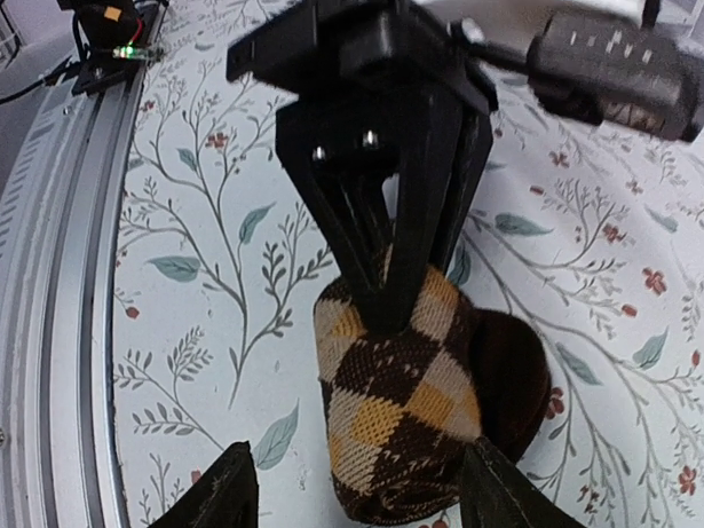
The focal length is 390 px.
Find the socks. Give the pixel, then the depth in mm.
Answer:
(404,417), 99 mm

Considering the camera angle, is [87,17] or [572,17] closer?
[572,17]

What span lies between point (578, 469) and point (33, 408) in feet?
0.83

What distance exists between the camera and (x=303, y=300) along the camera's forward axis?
0.17 meters

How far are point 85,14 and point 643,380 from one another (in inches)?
19.79

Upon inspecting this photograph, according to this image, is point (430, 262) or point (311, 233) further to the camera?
point (311, 233)

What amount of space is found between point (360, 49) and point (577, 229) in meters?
0.16

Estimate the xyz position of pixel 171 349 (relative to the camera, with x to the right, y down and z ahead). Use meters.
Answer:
(-0.082, 0.039, 0.161)

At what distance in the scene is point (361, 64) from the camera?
0.294 ft

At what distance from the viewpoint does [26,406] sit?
0.470ft

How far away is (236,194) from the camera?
206 mm

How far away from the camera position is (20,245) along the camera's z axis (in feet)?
0.64

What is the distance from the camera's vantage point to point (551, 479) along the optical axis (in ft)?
0.41

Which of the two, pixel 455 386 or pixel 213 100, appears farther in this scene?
pixel 213 100

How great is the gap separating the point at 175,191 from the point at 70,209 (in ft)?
0.27

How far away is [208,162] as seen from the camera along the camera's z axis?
8.70 inches

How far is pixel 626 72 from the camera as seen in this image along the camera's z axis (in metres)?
0.07

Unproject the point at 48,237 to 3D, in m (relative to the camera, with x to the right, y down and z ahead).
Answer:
(-0.195, -0.016, 0.198)
